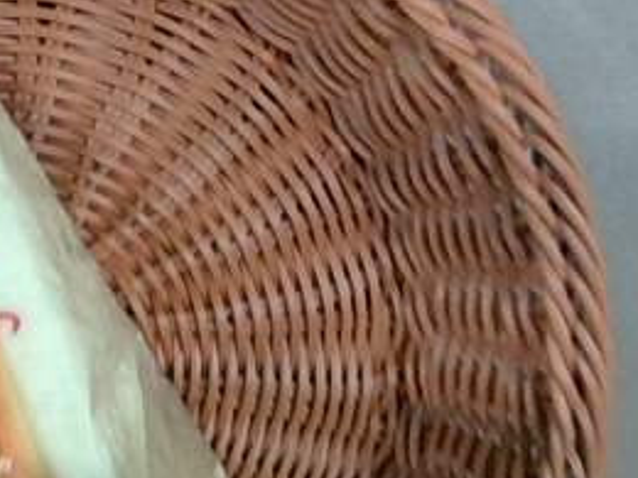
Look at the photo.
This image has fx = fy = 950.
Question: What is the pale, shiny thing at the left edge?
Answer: It looks like a plastic package with some red and orange printing.

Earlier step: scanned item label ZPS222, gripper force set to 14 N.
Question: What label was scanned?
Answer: The scanned label was ZPS222.

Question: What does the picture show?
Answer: A close-up of a round, brown woven basket on a grey surface, with part of a pale plastic package at the left.

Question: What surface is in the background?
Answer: A plain grey surface.

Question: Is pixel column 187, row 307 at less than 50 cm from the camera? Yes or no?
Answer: yes

